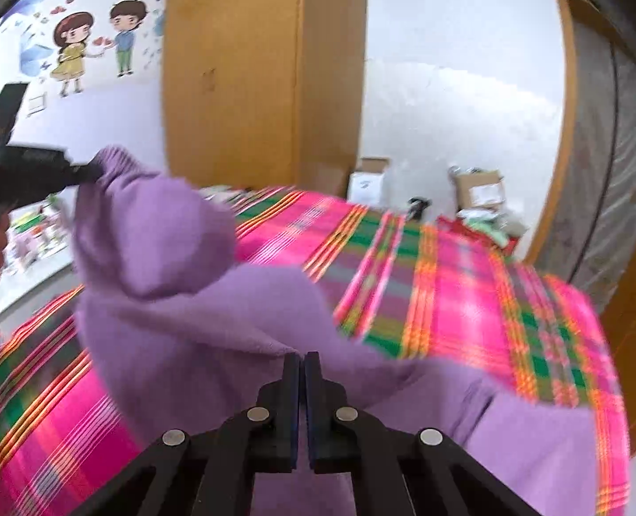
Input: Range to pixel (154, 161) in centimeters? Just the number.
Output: 116.7
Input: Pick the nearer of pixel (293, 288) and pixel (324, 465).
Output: pixel (324, 465)
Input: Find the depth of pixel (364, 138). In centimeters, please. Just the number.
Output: 126.3
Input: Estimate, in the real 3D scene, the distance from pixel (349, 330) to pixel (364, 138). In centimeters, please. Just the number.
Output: 124.5
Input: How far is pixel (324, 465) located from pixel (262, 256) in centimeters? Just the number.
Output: 27.9
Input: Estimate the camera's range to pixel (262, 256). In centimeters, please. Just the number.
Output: 32.3
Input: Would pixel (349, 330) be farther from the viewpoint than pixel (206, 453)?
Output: yes
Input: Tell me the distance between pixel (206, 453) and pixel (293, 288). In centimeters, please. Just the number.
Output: 14.9
